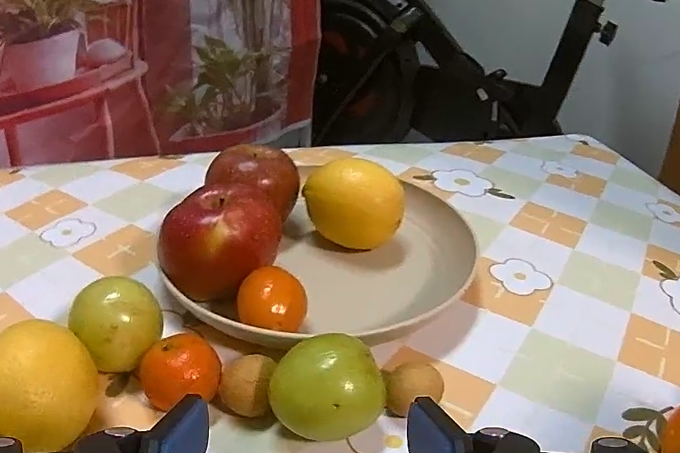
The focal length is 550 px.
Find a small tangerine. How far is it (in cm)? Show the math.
Location: (273, 299)
Opposite edges: (237, 291), (308, 304)
Apparent span = sqrt((308 - 237)^2 + (304 - 291)^2) = 72 px
True span: about 3.6 cm
Depth = focal length * true span / apparent span = 550 * 3.6 / 72 = 27.5 cm
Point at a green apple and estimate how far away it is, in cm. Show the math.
Location: (328, 388)
Opposite edges: (273, 414), (376, 364)
Apparent span = sqrt((376 - 273)^2 + (414 - 364)^2) = 114 px
True span: about 4.6 cm
Depth = focal length * true span / apparent span = 550 * 4.6 / 114 = 22.2 cm
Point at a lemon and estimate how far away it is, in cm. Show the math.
Location: (353, 212)
Opposite edges: (305, 204), (405, 204)
Apparent span = 405 - 305 = 100 px
True span: about 6.1 cm
Depth = focal length * true span / apparent span = 550 * 6.1 / 100 = 33.5 cm
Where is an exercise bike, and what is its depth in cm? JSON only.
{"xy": [463, 77], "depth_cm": 98.5}
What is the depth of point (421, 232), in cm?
36.6
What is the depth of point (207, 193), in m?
0.29
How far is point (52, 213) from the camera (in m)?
0.40
